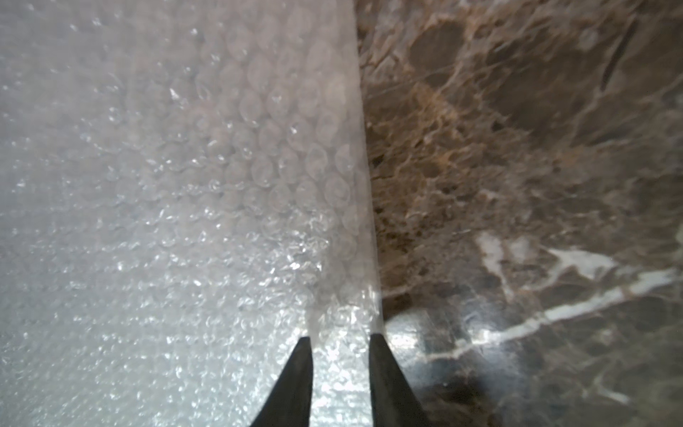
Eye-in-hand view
Left or right of the claw is the bubble wrap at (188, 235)? Format: JSON -> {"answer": "left"}
In camera terms, does the TCP go up or down to point at the bubble wrap? Format: JSON -> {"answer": "up"}
How far ahead of the fingertips, along the approach axis, is the bubble wrap in m? A rough figure will do. Format: JSON -> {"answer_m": 0.03}
